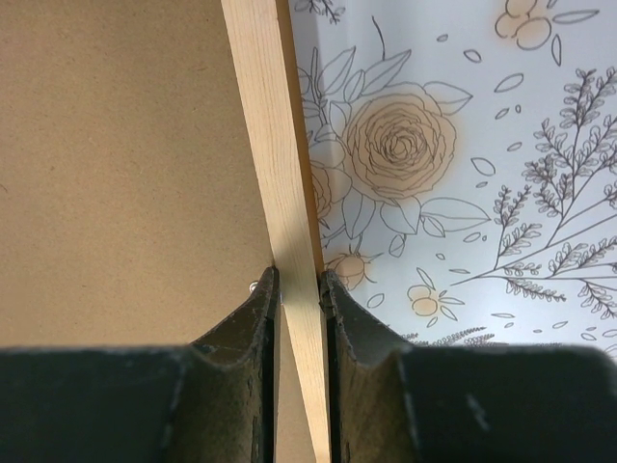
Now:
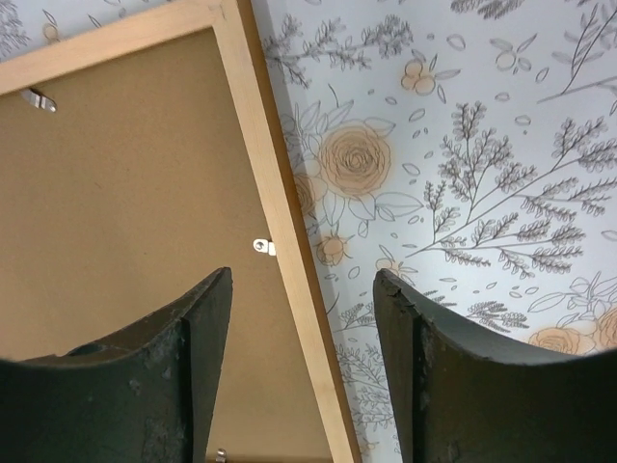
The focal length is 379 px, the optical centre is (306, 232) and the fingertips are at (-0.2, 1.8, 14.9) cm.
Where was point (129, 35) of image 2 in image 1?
out of view
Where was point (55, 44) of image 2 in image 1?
out of view
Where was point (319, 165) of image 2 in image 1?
[343, 150]
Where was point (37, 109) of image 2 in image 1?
out of view
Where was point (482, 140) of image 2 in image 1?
[602, 129]
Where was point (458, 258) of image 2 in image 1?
[523, 289]
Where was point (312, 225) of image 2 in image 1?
[323, 236]
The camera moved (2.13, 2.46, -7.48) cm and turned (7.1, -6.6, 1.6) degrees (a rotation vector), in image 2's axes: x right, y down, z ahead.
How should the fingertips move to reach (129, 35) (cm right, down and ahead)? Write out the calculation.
Same point in image 1: out of view, so can't triangulate
Estimated depth: about 19.5 cm
Right of the camera: about -9.2 cm
Down from the camera: about -10.3 cm
From the fingertips = (right, down, depth) - fingertips = (-9.2, -10.3, 19.5) - (-0.2, 1.8, 14.9) = (-9.0, -12.1, 4.6) cm
Between the fingers? no
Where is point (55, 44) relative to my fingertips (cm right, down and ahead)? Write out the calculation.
Same point in image 1: out of view, so can't triangulate
Estimated depth: about 20.7 cm
Right of the camera: about -13.9 cm
Down from the camera: about -10.4 cm
From the fingertips = (right, down, depth) - fingertips = (-13.9, -10.4, 20.7) - (-0.2, 1.8, 14.9) = (-13.7, -12.2, 5.8) cm
Between the fingers? no
